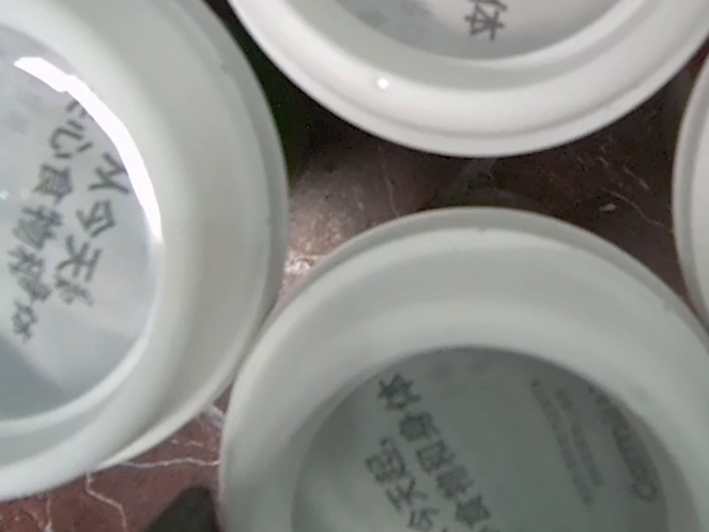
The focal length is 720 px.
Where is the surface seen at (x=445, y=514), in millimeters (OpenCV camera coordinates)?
(14, 33, 112)

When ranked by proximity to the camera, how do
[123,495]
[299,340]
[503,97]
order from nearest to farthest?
[503,97] → [299,340] → [123,495]

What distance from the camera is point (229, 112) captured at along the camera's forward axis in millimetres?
94

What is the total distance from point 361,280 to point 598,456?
0.040 m

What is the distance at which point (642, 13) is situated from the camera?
0.074 meters

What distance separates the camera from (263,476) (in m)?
0.099

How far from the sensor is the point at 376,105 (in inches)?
3.26

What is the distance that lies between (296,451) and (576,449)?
0.123 ft

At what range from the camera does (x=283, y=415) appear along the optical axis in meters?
0.095

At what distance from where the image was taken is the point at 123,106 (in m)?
0.087

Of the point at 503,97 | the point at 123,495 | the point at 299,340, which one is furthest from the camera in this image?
the point at 123,495

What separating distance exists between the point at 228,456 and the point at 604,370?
0.050m

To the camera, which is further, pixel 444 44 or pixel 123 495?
pixel 123 495

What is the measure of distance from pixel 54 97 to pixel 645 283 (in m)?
0.083

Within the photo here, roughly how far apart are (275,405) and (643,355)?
0.150 ft

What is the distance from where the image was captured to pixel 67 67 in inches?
3.40

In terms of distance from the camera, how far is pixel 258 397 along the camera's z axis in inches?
3.97

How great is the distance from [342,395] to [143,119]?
39 millimetres

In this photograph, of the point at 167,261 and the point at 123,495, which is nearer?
the point at 167,261

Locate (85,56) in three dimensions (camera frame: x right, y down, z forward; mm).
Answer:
(-30, -22, 85)

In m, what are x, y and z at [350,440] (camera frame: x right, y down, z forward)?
(0.000, 0.021, 0.105)

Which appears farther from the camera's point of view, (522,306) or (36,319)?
(36,319)

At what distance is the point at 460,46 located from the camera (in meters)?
0.087
